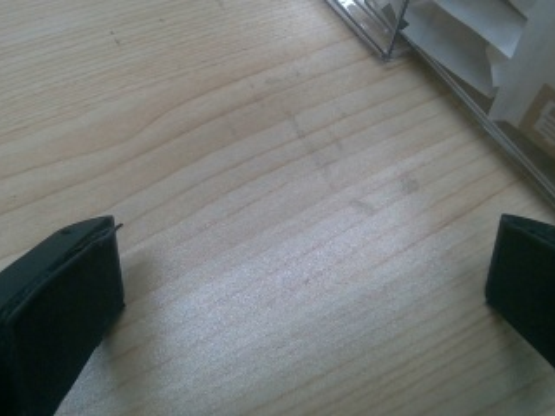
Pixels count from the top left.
**what is distance of the surface at (x=33, y=221) to the camera
Answer in inches. Number only.**
4.4

**the surface at (x=89, y=137) or the surface at (x=510, y=364) nearer to camera**
surface at (x=510, y=364)

**How far is the surface at (x=245, y=66) from where the picture was taken? Answer in inches. Number only.**
5.5

**what depth is the surface at (x=394, y=149) at
Answer in inches. Number only.**
5.0

